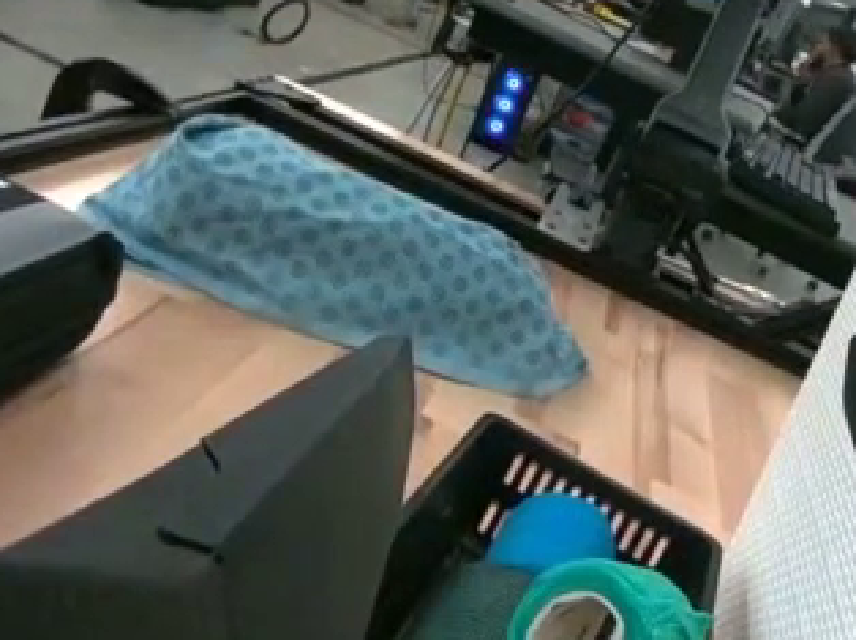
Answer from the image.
1. Left or right: which direction should I push the teal roll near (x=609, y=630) to widen its gap from the photo's centre line?
A) left
B) right
B)
2. Imagine arms parked at each side of the frame. Which arm, left or right, would need to stretch less to reach the cloth near (x=238, y=213)?
A) right
B) left
B)
3. To slide the teal roll away from the centre of the photo, which side of it should I push, right or left?
A) left
B) right
A)
